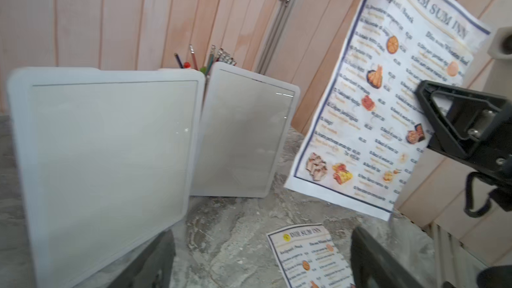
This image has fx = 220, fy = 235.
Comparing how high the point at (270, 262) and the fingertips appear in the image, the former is lower.
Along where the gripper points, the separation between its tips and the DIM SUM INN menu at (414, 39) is 5.6 in.
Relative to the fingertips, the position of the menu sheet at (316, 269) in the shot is lower.
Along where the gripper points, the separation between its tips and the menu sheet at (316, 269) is 5.8 in.
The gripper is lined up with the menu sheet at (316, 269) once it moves 3.5 in right and 11.3 in down.
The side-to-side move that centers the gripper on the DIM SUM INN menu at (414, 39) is 5.4 in right.
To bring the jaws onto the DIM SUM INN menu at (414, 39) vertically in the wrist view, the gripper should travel 2.2 in up.
